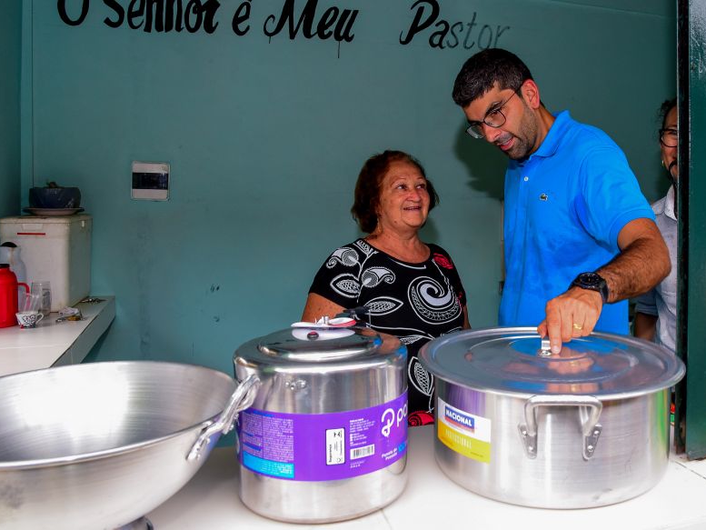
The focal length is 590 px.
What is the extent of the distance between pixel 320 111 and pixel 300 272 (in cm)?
84

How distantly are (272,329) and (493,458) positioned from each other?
2.30m

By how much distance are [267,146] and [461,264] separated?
4.12ft

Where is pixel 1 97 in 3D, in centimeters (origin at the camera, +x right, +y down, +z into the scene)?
(-146, -70, 247)

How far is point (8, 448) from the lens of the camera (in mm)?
841

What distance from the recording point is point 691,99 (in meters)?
1.07

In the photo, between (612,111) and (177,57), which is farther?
(612,111)

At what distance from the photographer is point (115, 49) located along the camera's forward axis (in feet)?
9.11

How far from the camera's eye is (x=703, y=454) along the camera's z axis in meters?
1.09

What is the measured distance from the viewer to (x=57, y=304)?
2.48 metres

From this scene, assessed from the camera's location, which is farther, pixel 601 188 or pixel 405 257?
pixel 405 257

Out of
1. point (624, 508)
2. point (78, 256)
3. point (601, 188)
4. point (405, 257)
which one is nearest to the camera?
point (624, 508)

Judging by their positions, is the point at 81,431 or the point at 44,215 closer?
the point at 81,431

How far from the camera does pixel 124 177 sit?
2826 mm

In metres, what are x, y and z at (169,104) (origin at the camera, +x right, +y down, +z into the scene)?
(-0.88, -0.77, 2.85)

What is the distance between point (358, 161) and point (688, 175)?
218cm

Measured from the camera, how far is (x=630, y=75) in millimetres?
3601

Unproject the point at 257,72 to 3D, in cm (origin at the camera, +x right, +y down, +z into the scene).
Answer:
(-48, -96, 296)

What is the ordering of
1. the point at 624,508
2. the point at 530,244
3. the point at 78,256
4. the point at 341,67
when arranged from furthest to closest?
the point at 341,67
the point at 78,256
the point at 530,244
the point at 624,508

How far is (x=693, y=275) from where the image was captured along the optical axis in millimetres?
1083

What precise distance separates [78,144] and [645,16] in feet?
10.8

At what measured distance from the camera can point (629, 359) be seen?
3.30ft

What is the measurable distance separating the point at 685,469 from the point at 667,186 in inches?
123
